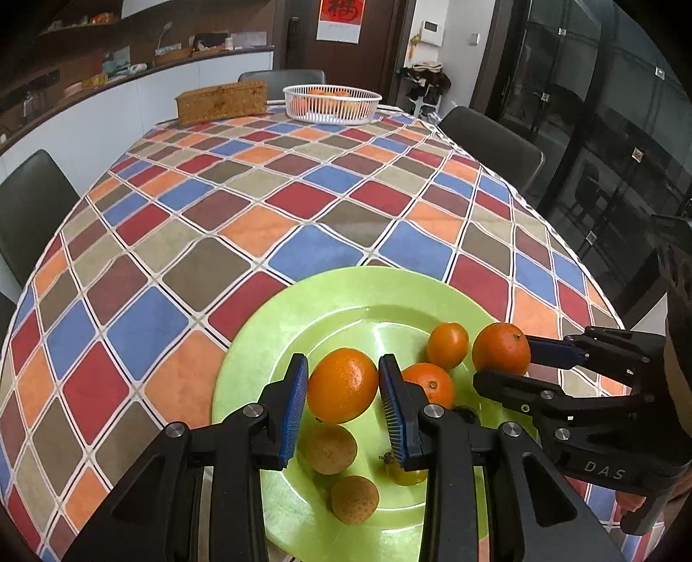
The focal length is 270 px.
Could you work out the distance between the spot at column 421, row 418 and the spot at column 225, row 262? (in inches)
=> About 8.4 inches, straight-line.
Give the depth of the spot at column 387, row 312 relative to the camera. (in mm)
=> 200 millimeters or so.
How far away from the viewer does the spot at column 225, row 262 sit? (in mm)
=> 226 millimeters.
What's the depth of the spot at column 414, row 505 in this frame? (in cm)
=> Somewhere near 11.7 centimeters.
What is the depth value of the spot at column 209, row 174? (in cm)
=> It's 33.3 centimeters away.
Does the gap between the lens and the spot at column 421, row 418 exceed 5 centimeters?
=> yep
